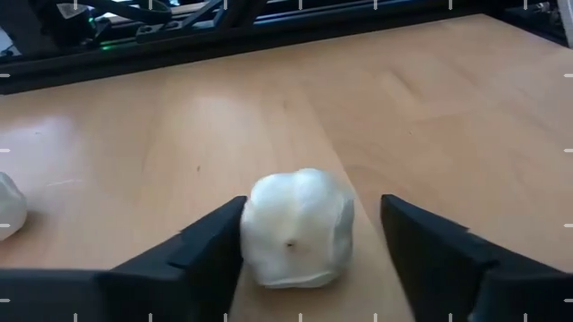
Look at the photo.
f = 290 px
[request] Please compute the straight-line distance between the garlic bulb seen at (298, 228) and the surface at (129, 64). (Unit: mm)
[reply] 210
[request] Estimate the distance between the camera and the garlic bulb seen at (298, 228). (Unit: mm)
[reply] 80
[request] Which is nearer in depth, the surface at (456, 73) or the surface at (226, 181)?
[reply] surface at (226, 181)
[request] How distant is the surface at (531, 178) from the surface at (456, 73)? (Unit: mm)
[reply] 85
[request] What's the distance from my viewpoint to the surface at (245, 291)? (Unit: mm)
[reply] 92
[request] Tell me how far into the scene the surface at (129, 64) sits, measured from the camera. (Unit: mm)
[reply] 221
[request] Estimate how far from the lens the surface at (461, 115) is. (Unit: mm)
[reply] 142
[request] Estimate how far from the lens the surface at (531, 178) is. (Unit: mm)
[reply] 110
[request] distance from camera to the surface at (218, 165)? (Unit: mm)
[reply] 133
